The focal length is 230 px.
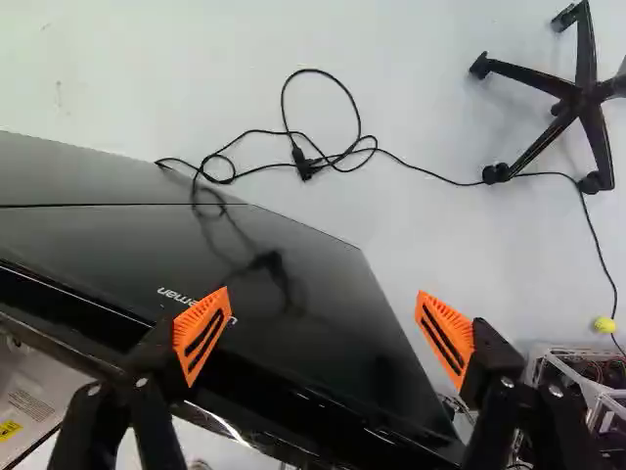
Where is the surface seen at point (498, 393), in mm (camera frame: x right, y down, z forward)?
(76, 63, 98)

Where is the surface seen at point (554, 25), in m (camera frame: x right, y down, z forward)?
(0.836, -0.792, 0.781)

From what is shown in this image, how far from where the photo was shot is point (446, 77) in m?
0.83

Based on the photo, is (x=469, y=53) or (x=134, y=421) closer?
(x=134, y=421)

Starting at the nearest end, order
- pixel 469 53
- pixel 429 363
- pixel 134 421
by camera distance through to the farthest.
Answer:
pixel 134 421 → pixel 469 53 → pixel 429 363

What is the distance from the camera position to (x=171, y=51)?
0.86 m

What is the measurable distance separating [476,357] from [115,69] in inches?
54.50

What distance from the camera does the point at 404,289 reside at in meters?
0.96

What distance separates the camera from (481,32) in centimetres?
80.2

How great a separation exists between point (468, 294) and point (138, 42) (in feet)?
5.33

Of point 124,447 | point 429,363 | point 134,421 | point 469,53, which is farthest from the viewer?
point 124,447

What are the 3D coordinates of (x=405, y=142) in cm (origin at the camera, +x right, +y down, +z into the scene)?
(31.2, -38.6, 87.3)

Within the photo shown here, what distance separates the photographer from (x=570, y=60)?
798mm

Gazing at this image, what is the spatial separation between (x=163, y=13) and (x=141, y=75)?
243 millimetres

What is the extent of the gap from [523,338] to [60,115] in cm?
214.4

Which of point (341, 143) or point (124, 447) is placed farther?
point (124, 447)

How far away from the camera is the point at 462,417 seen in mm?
897

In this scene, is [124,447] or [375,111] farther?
[124,447]

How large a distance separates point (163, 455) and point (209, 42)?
1.19m

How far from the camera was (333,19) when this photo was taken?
32.16 inches

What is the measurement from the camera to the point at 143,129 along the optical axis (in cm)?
91.1

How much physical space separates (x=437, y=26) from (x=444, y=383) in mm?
1386

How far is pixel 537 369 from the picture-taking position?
0.89 metres
